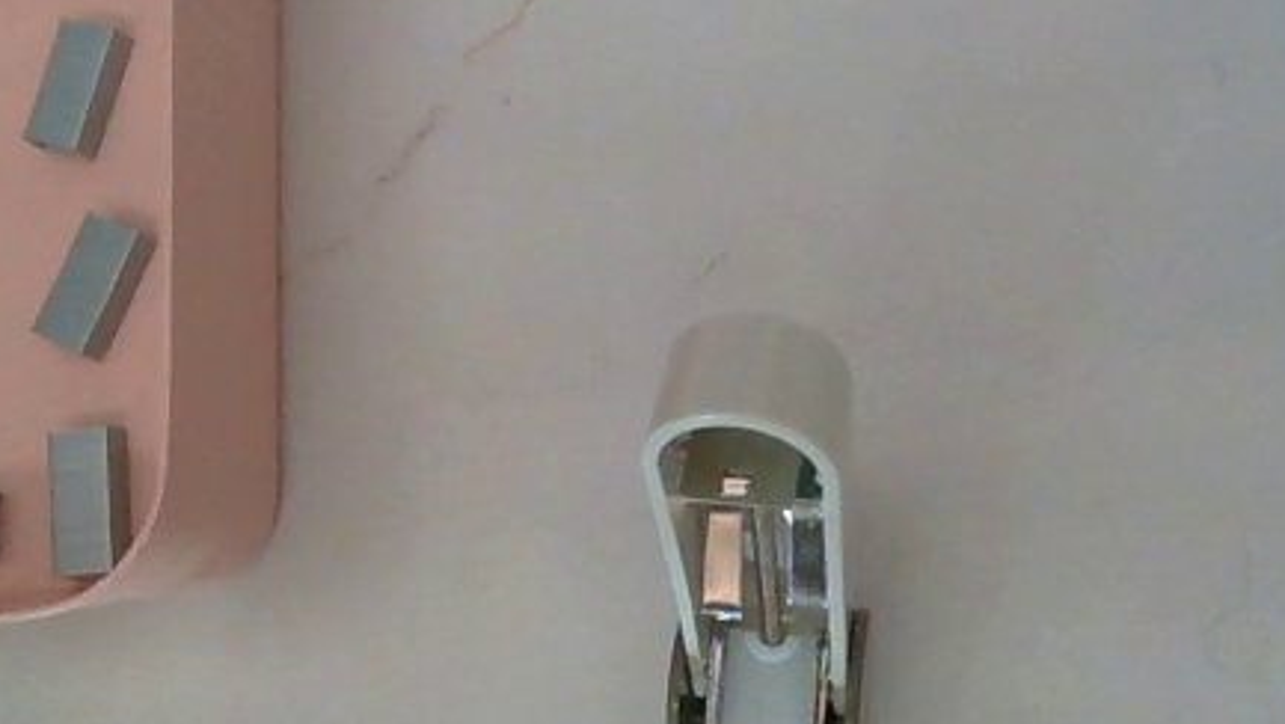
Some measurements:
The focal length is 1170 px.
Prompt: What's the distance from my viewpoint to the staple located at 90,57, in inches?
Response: Estimated at 8.9 inches.

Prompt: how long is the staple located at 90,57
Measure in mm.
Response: It measures roughly 27 millimeters.

